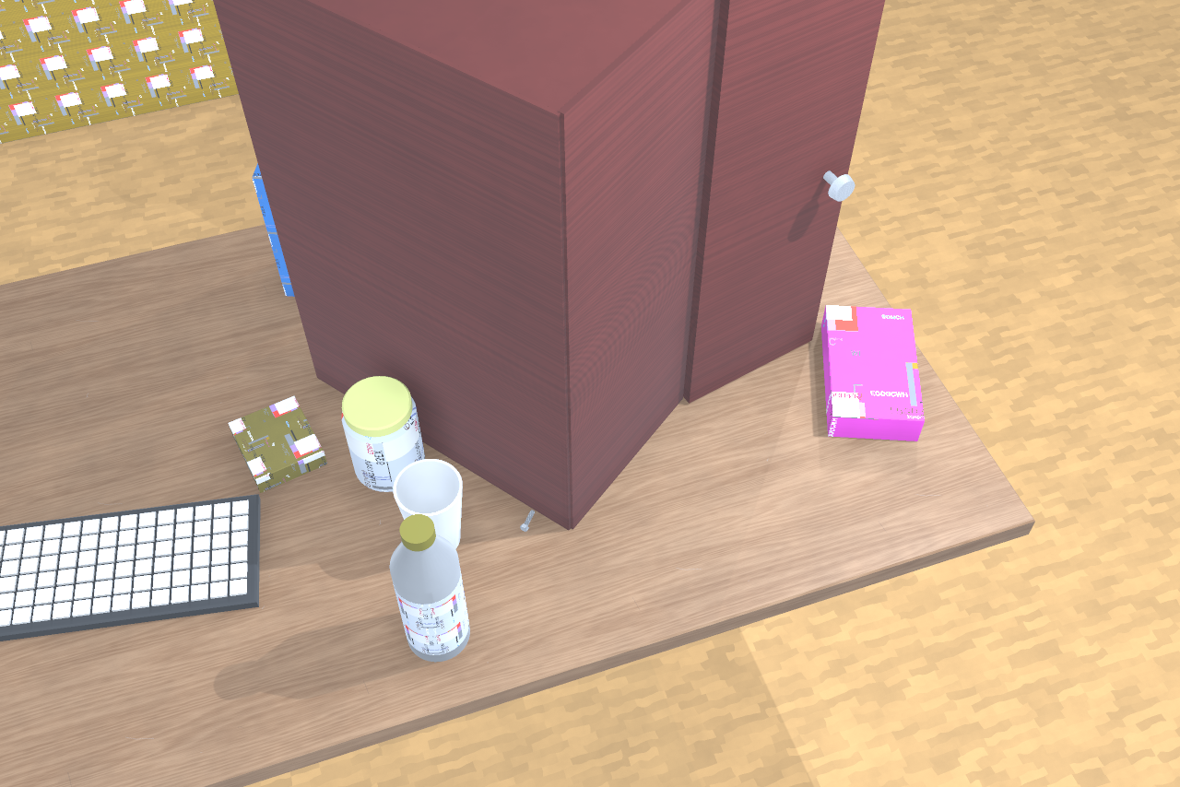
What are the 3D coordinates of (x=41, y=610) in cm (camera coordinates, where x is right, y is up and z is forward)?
(-53.9, -21.3, 121.4)

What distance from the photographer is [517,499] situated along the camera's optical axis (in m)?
1.314

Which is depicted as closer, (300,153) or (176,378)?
(300,153)

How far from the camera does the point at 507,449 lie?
1.251 metres

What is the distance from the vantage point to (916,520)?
4.261ft

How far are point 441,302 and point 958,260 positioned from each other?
1.596 meters

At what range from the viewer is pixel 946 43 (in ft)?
9.513

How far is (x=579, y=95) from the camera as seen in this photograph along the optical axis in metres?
0.877

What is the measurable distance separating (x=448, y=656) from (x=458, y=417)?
24.1cm

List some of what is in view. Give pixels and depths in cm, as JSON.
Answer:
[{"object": "bottle", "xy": [430, 591], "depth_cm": 109.3}, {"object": "jar", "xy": [381, 430], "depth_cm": 123.5}]

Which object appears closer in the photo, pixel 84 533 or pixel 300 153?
pixel 300 153

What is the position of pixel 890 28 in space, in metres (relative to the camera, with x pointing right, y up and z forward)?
(0.713, 0.869, 2.938)

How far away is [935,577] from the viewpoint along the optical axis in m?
2.013

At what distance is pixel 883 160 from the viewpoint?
2644 millimetres

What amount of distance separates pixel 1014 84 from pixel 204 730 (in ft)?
7.703

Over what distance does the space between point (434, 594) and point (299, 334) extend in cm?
48.5

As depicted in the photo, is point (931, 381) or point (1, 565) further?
point (931, 381)

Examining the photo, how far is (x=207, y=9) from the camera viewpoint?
2602mm
